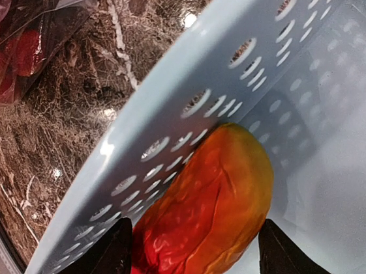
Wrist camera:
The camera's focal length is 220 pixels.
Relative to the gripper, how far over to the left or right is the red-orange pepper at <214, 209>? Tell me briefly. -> Close to 7 mm to the right.
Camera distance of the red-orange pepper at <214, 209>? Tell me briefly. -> 75 mm.
